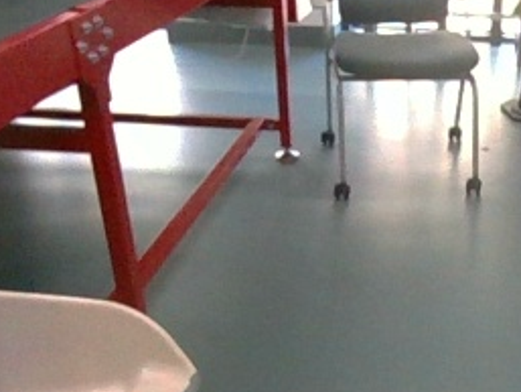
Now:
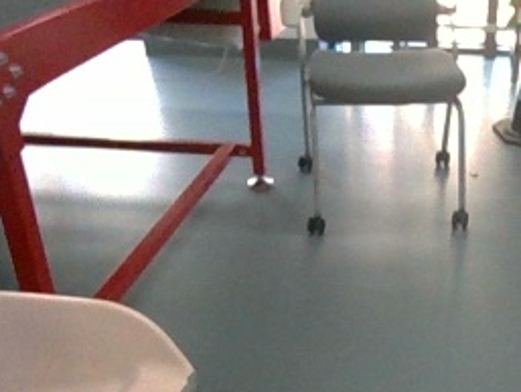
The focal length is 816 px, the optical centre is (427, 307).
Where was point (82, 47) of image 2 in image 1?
[153, 17]
